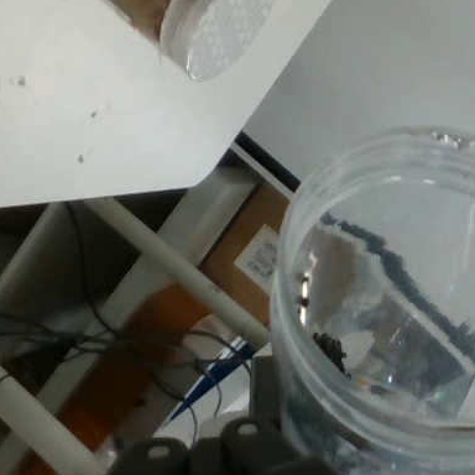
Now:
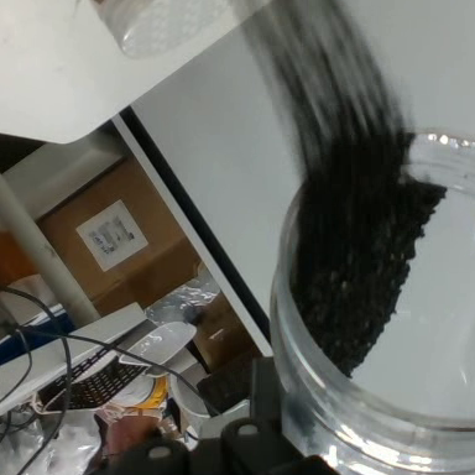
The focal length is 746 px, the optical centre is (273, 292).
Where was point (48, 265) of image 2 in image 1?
[217, 303]
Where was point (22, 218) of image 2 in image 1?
[184, 267]
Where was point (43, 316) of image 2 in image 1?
[227, 351]
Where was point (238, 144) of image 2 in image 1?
[356, 135]
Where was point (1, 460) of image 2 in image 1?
out of view
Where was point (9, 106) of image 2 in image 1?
[133, 167]
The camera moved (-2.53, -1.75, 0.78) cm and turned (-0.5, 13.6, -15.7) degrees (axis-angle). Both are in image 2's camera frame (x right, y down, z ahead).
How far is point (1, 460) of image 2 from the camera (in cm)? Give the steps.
Same point in image 1: out of view, so can't triangulate
Estimated depth ≈ 174.9 cm
